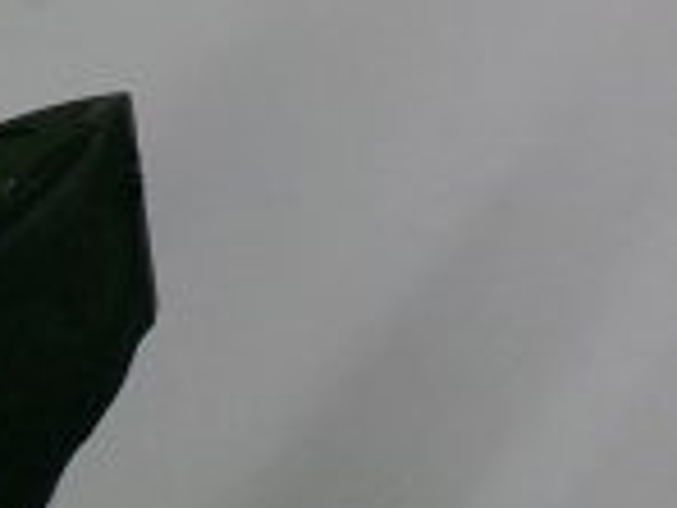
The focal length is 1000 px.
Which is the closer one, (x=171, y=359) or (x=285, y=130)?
(x=171, y=359)

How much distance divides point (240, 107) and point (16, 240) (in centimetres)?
20.0

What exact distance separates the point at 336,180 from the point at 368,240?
0.061 ft

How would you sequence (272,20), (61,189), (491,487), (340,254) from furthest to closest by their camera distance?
(272,20) → (340,254) → (491,487) → (61,189)

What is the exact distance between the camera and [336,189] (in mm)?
263

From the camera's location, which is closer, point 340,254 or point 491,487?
point 491,487

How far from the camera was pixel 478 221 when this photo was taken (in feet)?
0.852

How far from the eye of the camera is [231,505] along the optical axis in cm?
23.3

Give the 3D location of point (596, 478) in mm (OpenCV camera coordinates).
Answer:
(61, 53, 236)

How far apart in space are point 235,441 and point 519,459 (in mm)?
65

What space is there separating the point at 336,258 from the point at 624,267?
2.94 inches

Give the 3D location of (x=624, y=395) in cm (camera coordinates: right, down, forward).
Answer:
(7.1, 3.5, 24.3)

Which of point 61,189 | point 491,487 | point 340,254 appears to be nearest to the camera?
point 61,189

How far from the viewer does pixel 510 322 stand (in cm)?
25.0

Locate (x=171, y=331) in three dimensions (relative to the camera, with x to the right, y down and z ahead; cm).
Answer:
(-3.7, 1.7, 24.8)

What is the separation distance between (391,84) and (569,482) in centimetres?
11.5

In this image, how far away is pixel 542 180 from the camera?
0.264 metres

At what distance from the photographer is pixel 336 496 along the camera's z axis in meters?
0.234

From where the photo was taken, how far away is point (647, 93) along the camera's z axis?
0.905 feet

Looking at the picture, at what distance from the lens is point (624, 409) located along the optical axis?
0.241 m

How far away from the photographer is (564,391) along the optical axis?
0.798 ft

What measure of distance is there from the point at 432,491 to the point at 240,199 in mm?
86

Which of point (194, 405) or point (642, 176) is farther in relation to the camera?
point (642, 176)
